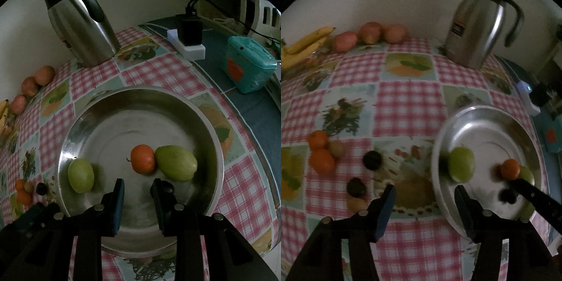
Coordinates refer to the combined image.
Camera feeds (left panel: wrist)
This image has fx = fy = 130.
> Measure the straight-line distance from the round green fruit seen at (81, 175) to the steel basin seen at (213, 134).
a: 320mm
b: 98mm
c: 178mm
c
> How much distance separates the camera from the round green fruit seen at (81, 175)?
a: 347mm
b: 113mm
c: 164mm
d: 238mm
c
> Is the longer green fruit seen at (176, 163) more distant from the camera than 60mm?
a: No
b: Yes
b
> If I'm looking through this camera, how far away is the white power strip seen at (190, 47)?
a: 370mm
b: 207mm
b
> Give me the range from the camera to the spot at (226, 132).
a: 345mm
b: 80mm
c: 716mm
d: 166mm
d
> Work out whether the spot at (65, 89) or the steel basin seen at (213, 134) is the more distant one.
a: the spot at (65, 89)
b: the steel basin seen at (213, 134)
a
